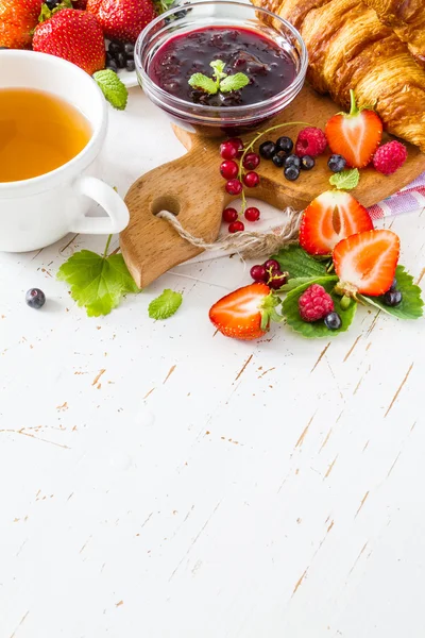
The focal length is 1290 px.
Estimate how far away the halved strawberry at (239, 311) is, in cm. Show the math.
Endpoints: (209, 310), (275, 310)
Actual span ≈ 4.0 cm
Apparent span = 275 − 209 = 66 px
Distance from the camera = focal length × actual span / apparent span = 1290 × 4.0 / 66 = 78.2 cm
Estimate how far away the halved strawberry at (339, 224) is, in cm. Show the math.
Endpoints: (299, 244), (361, 205)
Actual span ≈ 4.6 cm
Apparent span = √((361 − 299)² + (244 − 205)²) = 73 px
Distance from the camera = focal length × actual span / apparent span = 1290 × 4.6 / 73 = 81.3 cm
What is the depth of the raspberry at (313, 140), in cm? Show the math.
Endpoints: (295, 143), (327, 143)
Actual span ≈ 2.1 cm
Apparent span = 327 − 295 = 32 px
Distance from the camera = focal length × actual span / apparent span = 1290 × 2.1 / 32 = 84.7 cm
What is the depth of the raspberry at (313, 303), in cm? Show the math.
Endpoints: (316, 284), (316, 321)
Actual span ≈ 2.3 cm
Apparent span = 321 − 284 = 37 px
Distance from the camera = focal length × actual span / apparent span = 1290 × 2.3 / 37 = 80.2 cm
